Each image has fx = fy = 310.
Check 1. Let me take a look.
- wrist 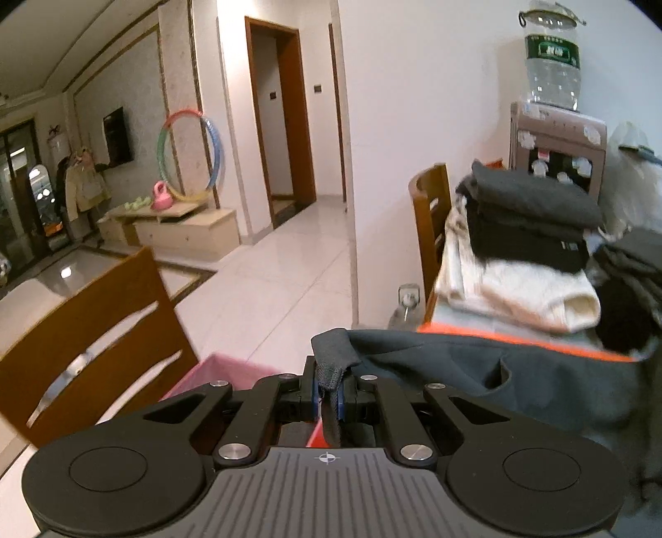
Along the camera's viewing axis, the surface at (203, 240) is 2.55 metres out.
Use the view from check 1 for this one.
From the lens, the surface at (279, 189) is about 3.79 metres away.
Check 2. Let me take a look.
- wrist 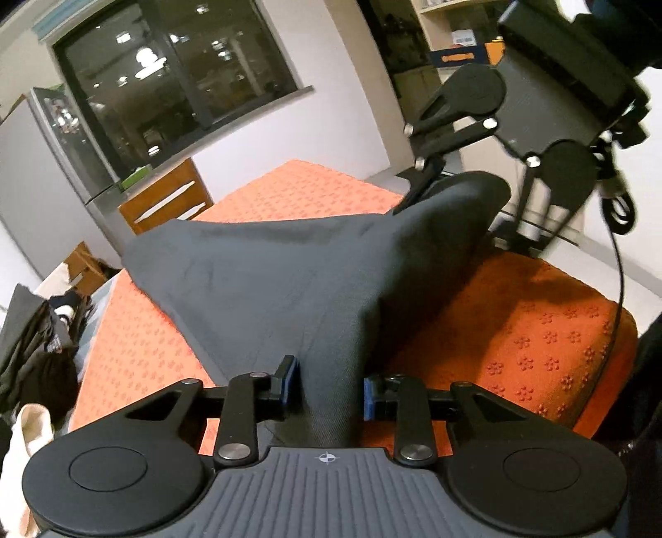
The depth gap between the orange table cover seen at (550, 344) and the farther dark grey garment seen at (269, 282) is 0.17 metres.
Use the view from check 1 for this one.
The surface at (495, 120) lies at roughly 0.81 metres from the camera.
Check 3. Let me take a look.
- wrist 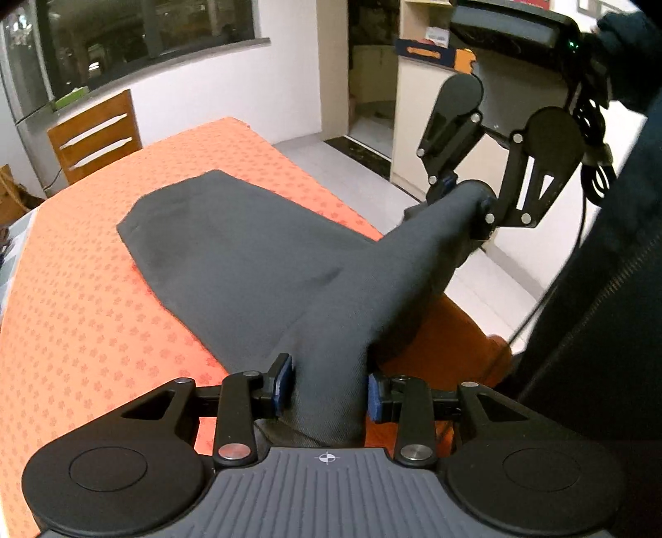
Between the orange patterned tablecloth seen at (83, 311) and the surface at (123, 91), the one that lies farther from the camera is the surface at (123, 91).
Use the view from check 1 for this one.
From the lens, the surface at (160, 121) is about 2.50 metres away.
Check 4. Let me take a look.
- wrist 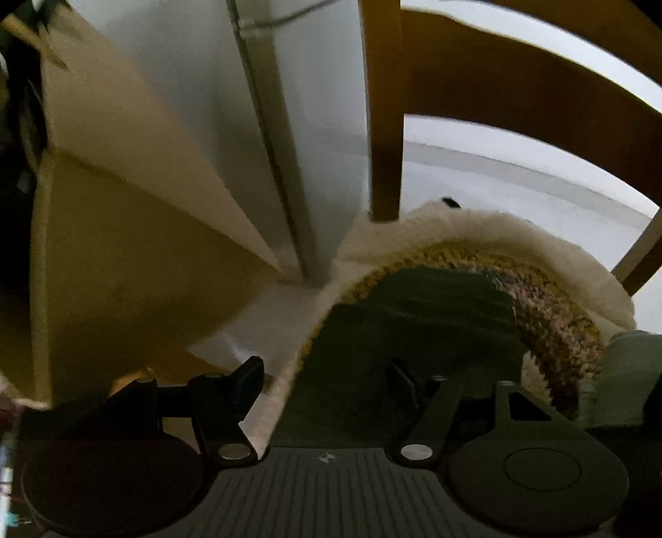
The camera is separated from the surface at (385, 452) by 0.06 metres.
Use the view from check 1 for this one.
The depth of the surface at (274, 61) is 2.87 metres.
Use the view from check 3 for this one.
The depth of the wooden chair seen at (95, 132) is 0.92 metres.
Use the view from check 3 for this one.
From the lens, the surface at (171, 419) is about 0.07 metres away.
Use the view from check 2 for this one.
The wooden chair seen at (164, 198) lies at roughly 1.25 metres from the camera.
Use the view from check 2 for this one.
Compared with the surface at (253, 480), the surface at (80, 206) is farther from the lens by 1.07 metres.
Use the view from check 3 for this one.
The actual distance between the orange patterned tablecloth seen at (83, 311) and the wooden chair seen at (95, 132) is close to 1.16 metres.
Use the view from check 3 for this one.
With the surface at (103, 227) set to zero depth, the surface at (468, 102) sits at -0.22 metres.
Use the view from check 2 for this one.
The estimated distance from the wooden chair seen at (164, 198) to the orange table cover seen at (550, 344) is 1.48 metres.
